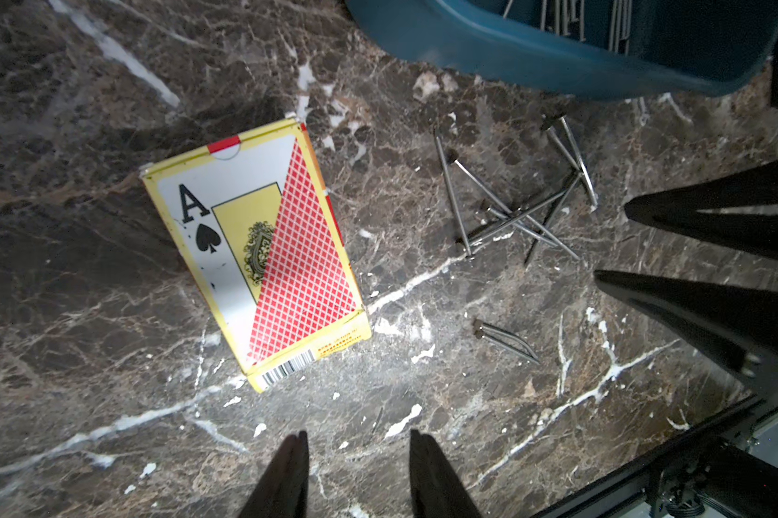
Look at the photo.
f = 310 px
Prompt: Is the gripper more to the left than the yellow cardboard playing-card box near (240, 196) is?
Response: no

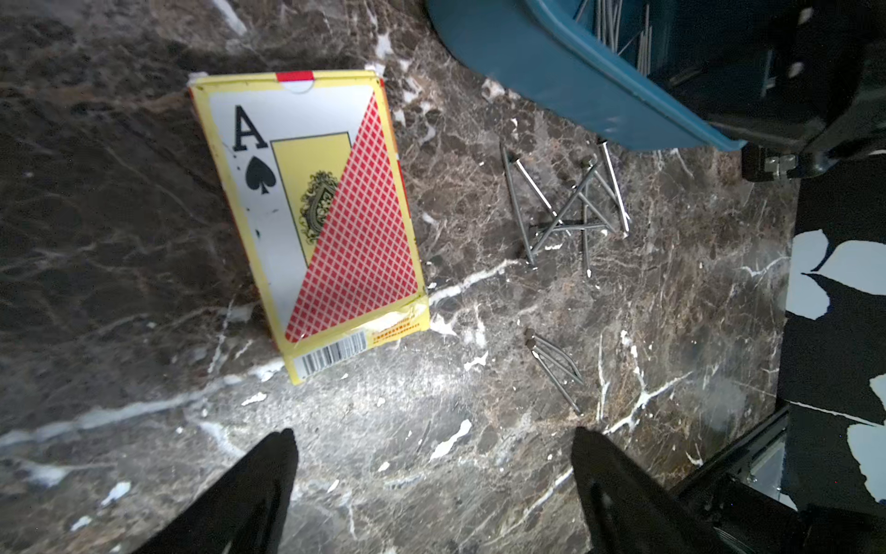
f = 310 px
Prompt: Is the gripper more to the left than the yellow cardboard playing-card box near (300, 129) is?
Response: no

